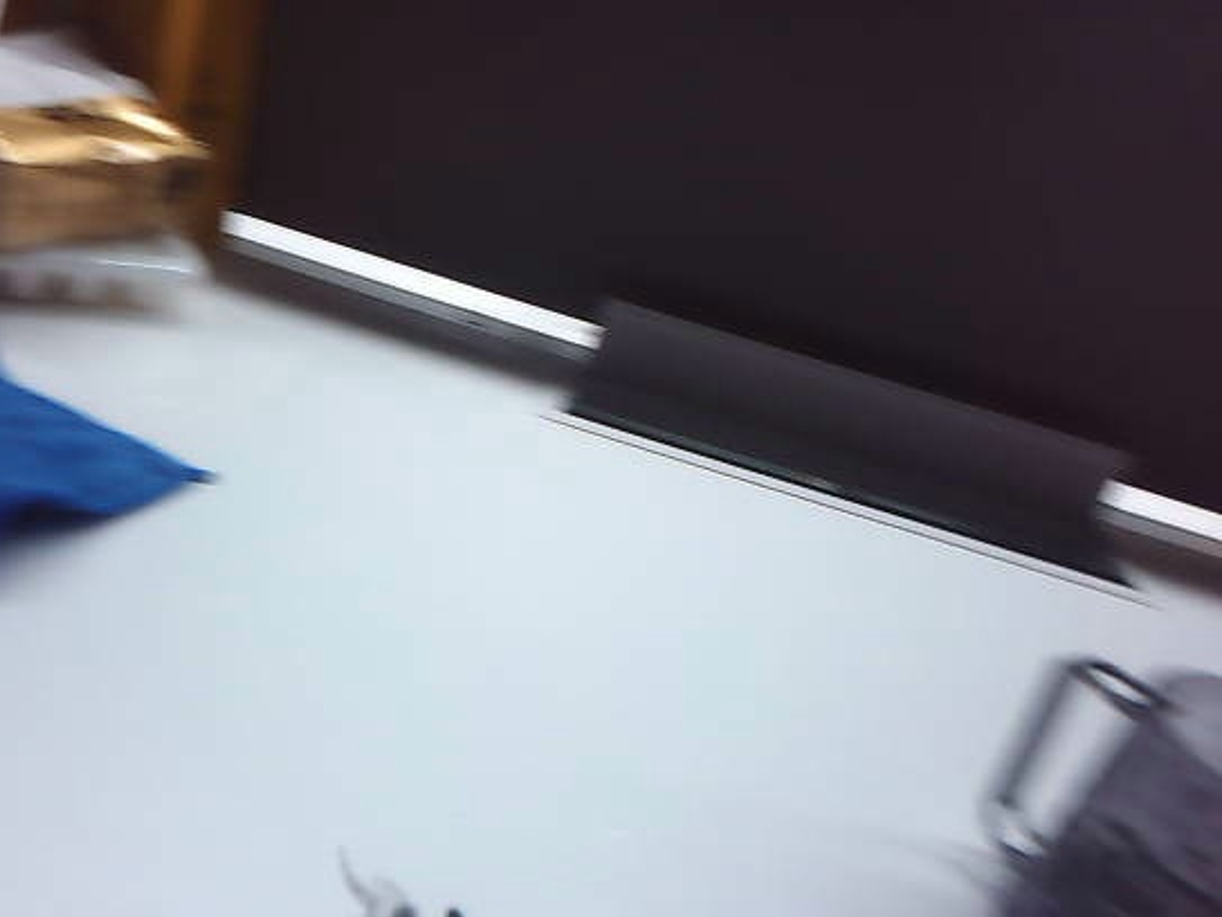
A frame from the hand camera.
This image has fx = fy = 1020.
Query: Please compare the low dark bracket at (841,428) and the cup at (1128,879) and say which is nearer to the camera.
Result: The cup, I think.
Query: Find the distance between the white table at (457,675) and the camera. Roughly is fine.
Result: Maybe 39 cm.
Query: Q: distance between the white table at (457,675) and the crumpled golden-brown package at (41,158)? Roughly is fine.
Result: Best guess: 38 cm.
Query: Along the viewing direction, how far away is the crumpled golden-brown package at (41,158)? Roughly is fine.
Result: 54 cm, roughly.
